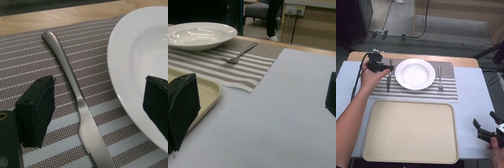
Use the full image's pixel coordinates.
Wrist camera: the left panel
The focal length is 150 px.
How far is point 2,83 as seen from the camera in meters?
0.173

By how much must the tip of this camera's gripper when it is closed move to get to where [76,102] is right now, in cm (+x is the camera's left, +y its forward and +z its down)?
(1.9, 6.4, 1.9)

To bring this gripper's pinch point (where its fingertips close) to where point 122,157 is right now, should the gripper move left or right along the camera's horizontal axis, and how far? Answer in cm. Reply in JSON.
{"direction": "right", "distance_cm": 3.1}

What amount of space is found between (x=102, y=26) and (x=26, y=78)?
0.149 metres

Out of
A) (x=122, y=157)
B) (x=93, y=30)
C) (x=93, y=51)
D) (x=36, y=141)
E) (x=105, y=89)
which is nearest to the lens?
(x=36, y=141)

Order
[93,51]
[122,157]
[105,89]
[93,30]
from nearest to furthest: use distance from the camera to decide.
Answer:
[122,157], [105,89], [93,51], [93,30]

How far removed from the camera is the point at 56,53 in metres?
0.197

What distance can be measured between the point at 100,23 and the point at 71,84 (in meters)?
0.134

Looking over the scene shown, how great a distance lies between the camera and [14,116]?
0.226 ft

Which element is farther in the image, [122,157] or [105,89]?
[105,89]

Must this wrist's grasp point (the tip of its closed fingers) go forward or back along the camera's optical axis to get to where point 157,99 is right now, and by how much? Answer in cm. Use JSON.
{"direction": "back", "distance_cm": 2.4}

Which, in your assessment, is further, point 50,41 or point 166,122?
point 50,41

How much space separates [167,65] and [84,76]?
0.394 feet

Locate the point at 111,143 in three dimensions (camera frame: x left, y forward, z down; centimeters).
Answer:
(-2.9, 16.1, 6.4)

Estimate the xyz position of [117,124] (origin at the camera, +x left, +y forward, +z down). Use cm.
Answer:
(-3.8, 17.2, 4.6)

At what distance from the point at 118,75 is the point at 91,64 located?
5.3 cm

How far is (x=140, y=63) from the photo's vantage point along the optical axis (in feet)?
0.662

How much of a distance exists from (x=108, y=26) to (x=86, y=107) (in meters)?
0.149

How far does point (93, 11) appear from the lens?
0.278 meters

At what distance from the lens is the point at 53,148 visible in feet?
0.495

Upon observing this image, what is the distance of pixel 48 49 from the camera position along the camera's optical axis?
204 mm

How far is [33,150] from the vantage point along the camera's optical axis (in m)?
0.148

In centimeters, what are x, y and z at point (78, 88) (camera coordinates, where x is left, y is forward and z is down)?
(0.6, 18.1, 0.5)

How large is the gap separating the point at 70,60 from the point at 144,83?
99 millimetres

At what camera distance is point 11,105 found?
163mm

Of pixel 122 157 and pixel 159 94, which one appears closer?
pixel 159 94

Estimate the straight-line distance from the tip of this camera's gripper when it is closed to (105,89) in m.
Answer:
0.079
